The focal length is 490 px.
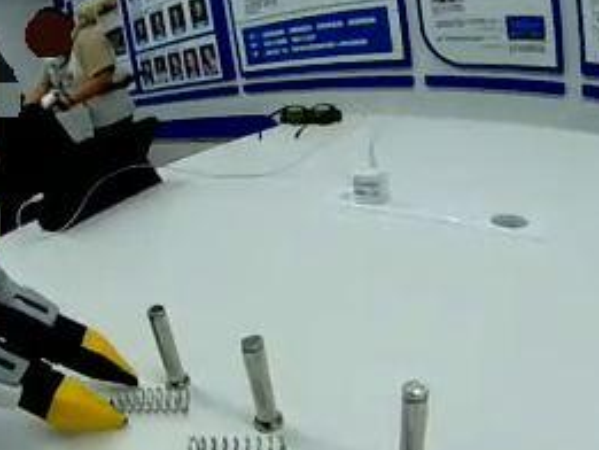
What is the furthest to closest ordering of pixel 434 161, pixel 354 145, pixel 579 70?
1. pixel 579 70
2. pixel 354 145
3. pixel 434 161

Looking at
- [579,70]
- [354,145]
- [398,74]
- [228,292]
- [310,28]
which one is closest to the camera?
[228,292]

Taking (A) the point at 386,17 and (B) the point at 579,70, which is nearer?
(B) the point at 579,70

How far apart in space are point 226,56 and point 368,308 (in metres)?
3.004

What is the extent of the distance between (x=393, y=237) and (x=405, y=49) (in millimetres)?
2068

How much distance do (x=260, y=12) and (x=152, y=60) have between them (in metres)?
1.213

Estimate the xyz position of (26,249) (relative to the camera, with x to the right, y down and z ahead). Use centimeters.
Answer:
(-39.3, 2.6, 61.9)

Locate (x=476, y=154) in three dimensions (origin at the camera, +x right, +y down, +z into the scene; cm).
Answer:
(29.4, -12.2, 76.6)

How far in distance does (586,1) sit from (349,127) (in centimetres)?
142.5

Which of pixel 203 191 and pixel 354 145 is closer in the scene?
pixel 203 191

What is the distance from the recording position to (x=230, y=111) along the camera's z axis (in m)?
3.254

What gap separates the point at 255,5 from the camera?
2744 mm

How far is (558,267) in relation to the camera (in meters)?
0.383

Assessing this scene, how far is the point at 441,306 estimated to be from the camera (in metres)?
0.353

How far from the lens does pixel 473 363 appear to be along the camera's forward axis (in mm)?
283

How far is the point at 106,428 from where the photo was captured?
10.18 inches

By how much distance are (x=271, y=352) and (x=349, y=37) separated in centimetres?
242.0

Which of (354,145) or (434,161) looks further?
(354,145)

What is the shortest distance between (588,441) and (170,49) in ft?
11.941

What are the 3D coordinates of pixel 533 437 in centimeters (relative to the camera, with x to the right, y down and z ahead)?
(12.7, 10.9, 21.7)

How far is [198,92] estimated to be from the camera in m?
3.379

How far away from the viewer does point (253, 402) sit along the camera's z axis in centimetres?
27.6

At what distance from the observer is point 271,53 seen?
2.832 meters
